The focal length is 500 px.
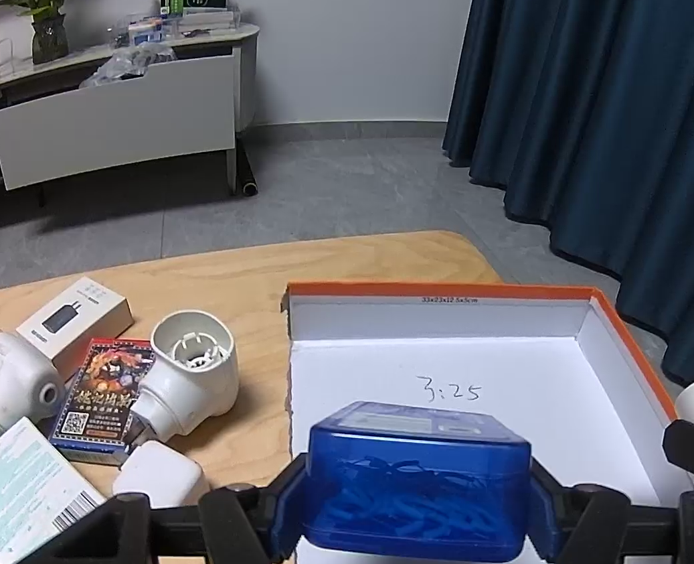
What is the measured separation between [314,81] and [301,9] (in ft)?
0.84

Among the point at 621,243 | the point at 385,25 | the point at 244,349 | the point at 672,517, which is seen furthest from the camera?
the point at 385,25

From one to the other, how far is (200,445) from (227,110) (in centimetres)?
97.2

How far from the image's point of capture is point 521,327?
34.7 centimetres

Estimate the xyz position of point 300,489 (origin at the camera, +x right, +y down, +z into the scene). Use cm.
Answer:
(-1.2, 4.9, 11.2)

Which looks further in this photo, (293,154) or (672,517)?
(293,154)

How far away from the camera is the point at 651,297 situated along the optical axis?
0.93 meters

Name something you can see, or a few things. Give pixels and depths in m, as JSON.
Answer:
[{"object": "open box", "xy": [625, 332], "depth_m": 0.301}, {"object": "desk", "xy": [203, 275], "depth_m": 0.402}, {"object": "blue plastic case", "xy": [417, 476], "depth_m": 0.109}, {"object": "white charger", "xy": [160, 476], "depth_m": 0.223}]

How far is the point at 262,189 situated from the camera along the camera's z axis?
1382 millimetres

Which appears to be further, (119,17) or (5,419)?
(119,17)

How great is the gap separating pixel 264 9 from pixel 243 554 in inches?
62.35

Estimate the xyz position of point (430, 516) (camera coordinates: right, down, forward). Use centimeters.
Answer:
(1.9, 5.4, 10.6)

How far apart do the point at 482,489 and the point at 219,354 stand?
19.0cm

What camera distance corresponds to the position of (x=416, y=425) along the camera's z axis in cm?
12.7

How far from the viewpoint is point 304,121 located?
1.64 m

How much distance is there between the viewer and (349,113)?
1650 mm

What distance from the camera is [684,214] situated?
81.8cm

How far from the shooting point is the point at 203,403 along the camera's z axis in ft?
0.84
